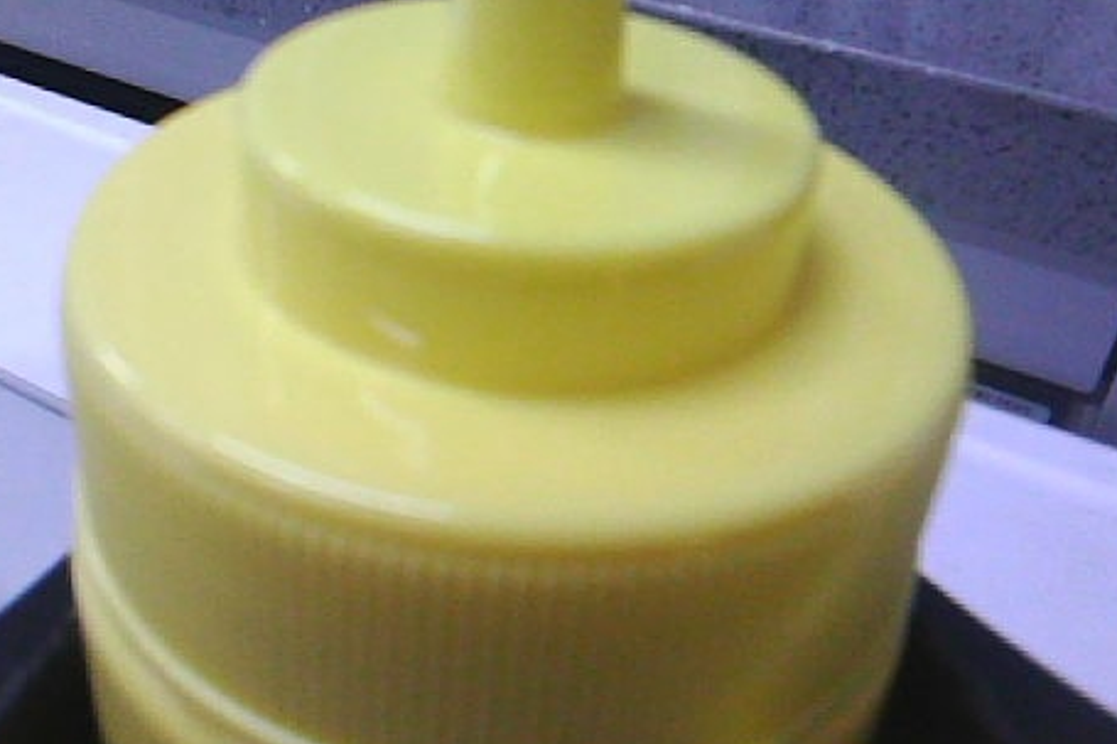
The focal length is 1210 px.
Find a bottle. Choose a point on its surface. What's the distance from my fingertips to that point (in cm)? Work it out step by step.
Where the fingertips would meet: at (502, 605), depth ≈ 11.7 cm
Bottle: at (519, 381), depth ≈ 6.8 cm
Ahead = object depth - fingertip depth = 6.8 - 11.7 = -4.9 cm
Right of the fingertips ≈ 0.0 cm
Down from the fingertips ≈ -2.6 cm
Distance = sqrt(ahead^2 + right^2 + down^2) = sqrt((-4.9)^2 + 0.0^2 + (-2.6)^2) = 5.5 cm
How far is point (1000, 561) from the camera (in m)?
0.295
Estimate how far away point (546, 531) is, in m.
0.061
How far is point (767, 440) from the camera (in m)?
0.067
